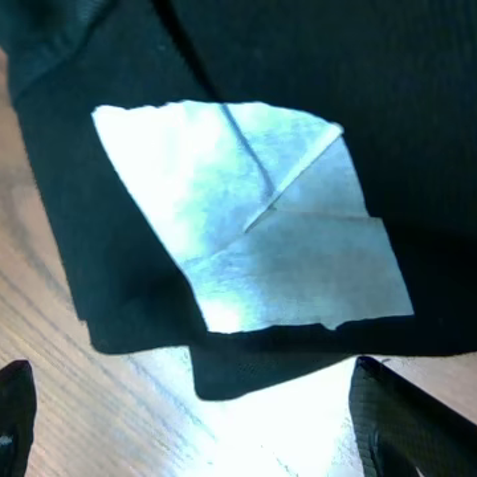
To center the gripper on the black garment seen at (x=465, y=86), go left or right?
Right.

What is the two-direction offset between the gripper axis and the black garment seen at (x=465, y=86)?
Right by 7.2 centimetres, then up by 6.0 centimetres.

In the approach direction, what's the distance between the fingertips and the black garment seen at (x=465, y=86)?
Around 4.6 centimetres.

